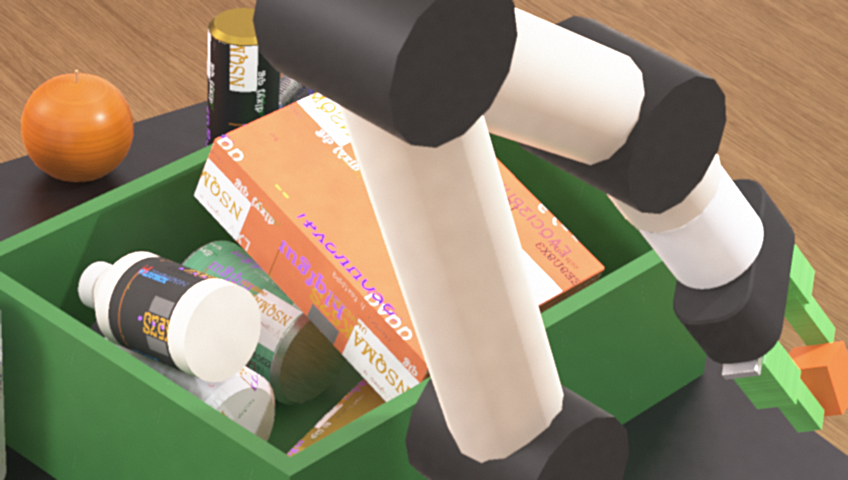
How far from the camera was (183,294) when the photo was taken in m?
1.66

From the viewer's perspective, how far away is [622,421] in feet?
6.01

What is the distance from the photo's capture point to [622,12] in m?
3.86

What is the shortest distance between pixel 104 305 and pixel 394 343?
0.593ft

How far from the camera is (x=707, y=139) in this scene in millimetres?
1508

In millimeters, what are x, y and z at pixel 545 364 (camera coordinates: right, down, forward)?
(62, 64, 1414)

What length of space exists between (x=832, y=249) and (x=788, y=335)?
8.07 inches

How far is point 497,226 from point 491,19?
0.440 ft

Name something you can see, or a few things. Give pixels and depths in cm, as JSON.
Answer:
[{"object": "cube", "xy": [825, 374], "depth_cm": 167.9}]

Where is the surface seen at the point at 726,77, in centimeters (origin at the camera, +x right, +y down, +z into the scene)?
(40.8, -21.9, 371.8)

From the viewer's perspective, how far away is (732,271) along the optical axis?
1.58m

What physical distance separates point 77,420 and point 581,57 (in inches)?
18.85

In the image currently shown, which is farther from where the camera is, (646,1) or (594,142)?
(646,1)

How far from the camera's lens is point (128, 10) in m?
3.79

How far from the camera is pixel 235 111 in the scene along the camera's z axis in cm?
200.6

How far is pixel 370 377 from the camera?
1743 millimetres

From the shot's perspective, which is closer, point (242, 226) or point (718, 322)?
point (718, 322)

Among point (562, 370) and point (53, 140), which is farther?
point (53, 140)
